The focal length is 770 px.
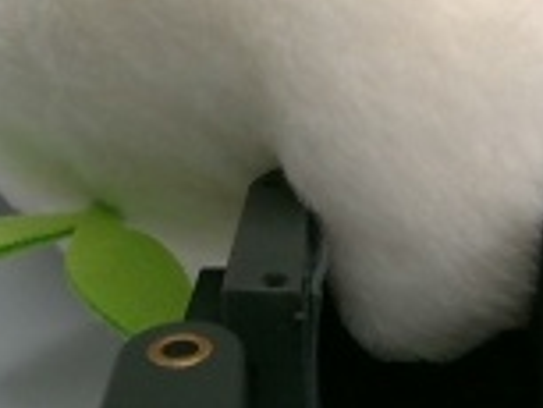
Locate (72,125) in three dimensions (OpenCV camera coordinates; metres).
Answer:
(-0.027, -0.011, 0.109)

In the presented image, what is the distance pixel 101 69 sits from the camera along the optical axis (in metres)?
0.098

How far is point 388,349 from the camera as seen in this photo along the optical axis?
9.4 cm

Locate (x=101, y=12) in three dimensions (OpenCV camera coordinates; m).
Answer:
(-0.020, -0.023, 0.093)

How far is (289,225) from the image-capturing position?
0.087 m

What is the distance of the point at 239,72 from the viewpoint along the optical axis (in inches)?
3.57

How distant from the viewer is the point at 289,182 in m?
0.094

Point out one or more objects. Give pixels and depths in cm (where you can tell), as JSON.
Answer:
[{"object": "green felt leaf", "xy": [1, 246]}, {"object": "plush", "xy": [342, 12], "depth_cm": 9.7}]

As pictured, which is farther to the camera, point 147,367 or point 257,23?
point 257,23

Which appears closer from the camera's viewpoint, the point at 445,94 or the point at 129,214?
the point at 445,94

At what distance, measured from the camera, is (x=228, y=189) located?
4.23 inches

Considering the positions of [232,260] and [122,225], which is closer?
[232,260]

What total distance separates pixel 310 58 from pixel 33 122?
0.047 m

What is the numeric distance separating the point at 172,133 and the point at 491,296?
45 mm

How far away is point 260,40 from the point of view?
0.094 meters

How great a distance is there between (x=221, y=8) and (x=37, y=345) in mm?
83

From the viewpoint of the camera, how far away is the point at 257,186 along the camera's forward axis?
0.096m
